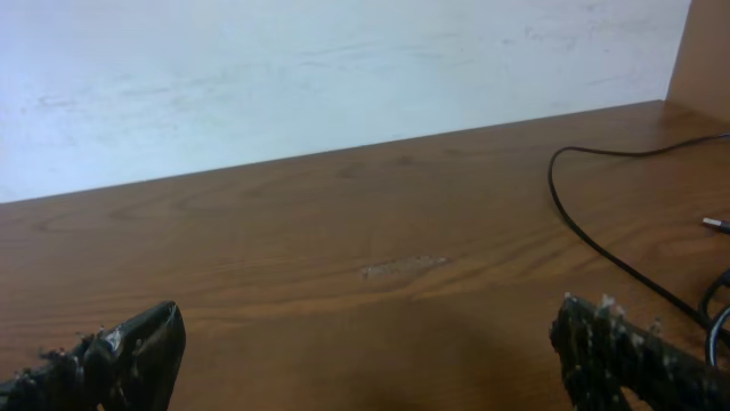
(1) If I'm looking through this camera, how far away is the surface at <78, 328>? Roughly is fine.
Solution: 0.35 metres.
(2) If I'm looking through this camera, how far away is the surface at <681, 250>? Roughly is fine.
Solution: 0.33 metres.
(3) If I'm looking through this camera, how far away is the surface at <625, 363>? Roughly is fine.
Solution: 0.07 metres.
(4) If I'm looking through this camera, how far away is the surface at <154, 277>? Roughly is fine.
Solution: 0.40 metres.
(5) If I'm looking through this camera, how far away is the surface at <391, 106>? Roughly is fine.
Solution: 0.60 metres.
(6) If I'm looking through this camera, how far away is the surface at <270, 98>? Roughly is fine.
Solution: 0.57 metres.
